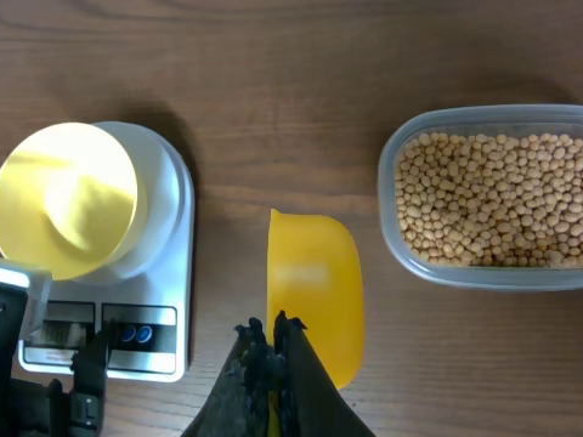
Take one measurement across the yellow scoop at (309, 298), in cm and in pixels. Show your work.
Actual size ≈ 2.8 cm
Opposite edges: (268, 298), (363, 300)
Apparent size = sqrt((363 - 268)^2 + (300 - 298)^2) = 95 px
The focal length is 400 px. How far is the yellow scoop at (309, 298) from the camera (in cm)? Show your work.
Depth = focal length * actual size / apparent size = 400 * 2.8 / 95 = 11.8 cm
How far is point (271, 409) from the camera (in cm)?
6.4
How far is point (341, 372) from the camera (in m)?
0.11
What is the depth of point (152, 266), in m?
0.33
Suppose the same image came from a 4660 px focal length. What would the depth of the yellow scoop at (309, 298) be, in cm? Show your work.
Depth = focal length * actual size / apparent size = 4660 * 2.8 / 95 = 137.3 cm
